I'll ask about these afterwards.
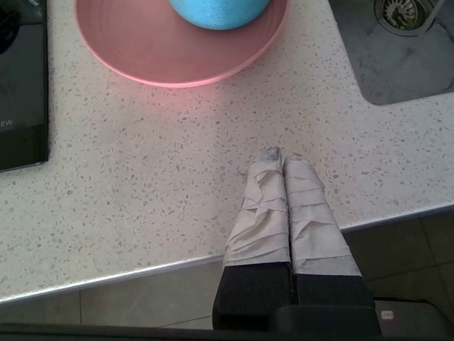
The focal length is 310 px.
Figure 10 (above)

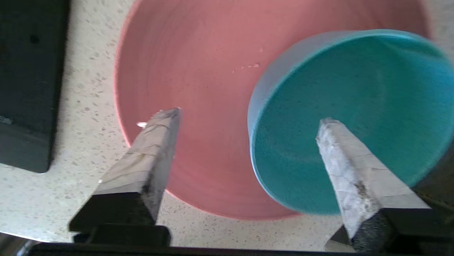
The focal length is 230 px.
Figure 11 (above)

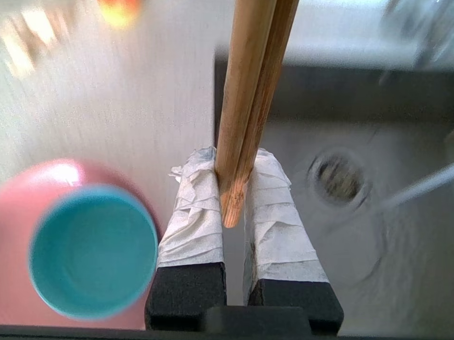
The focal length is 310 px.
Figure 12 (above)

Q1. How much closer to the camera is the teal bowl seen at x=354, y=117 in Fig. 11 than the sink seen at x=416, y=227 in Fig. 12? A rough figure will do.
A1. 18 inches

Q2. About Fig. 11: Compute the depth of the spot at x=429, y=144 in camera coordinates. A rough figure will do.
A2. 6 inches

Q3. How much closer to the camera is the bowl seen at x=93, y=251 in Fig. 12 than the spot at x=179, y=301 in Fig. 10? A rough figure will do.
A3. 33 inches

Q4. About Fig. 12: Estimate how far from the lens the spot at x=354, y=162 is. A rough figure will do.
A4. 26 inches

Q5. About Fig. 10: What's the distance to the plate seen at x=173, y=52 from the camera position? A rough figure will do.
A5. 12 inches

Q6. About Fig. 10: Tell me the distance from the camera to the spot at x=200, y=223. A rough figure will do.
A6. 10 inches

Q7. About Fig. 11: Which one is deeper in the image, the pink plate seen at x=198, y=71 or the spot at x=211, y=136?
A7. the spot at x=211, y=136

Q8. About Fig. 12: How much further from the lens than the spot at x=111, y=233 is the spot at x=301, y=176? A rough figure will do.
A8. 13 inches

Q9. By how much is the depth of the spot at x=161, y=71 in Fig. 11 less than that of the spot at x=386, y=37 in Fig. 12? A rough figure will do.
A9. 12 inches

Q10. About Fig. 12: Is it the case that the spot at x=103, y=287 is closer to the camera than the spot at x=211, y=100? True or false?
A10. true

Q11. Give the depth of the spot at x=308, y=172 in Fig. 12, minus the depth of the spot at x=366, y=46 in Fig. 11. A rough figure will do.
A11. 19 inches

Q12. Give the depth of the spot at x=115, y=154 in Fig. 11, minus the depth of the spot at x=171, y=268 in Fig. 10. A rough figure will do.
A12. -2 inches

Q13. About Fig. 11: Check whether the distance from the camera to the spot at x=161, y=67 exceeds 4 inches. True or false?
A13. true

